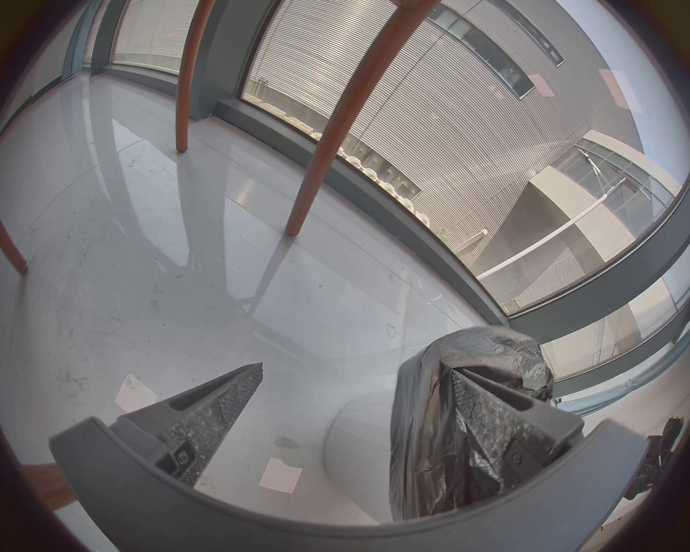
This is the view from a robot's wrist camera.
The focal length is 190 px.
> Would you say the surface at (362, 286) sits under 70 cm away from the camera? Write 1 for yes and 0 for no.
1
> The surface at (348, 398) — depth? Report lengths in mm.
That's 262 mm.
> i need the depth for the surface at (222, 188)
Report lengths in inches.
Approximately 12.1 in.
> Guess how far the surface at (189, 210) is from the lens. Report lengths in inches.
I'd say 10.0 in.
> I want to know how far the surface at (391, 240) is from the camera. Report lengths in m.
Somewhere near 0.517 m.
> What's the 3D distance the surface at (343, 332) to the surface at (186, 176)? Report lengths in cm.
I get 43.2 cm.
